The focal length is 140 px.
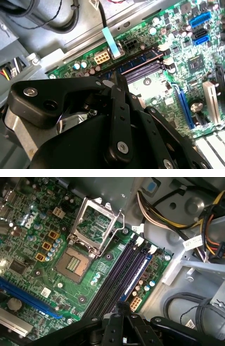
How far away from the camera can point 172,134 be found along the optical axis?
0.316 feet

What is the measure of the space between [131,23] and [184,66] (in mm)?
97

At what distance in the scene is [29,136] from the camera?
0.198ft

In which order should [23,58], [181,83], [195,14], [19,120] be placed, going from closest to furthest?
[19,120], [195,14], [23,58], [181,83]

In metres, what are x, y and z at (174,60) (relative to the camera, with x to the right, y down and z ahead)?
(0.088, -0.033, 0.195)

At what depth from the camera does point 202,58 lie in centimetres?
19.3

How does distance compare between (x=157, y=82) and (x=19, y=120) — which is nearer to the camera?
(x=19, y=120)

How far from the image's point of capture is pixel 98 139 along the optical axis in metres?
0.069

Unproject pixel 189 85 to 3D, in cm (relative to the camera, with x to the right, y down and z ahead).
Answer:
(12.0, 0.2, 21.5)

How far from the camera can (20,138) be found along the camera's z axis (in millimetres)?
64

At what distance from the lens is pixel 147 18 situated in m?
0.171

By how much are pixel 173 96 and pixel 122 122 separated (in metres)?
0.173

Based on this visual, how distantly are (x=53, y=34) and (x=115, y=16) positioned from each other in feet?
0.282

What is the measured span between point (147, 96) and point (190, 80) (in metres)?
0.069

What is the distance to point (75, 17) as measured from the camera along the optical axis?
169 millimetres

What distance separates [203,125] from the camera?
25.7 centimetres

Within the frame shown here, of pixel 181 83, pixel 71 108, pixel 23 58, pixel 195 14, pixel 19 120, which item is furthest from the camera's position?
pixel 181 83

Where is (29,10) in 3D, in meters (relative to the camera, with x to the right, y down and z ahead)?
(-0.086, -0.077, 0.144)

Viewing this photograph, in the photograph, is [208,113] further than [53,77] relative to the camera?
Yes

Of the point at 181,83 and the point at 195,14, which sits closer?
the point at 195,14

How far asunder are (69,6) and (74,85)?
0.124 metres

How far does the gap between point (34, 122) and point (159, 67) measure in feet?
0.553

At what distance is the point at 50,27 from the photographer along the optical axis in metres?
0.174
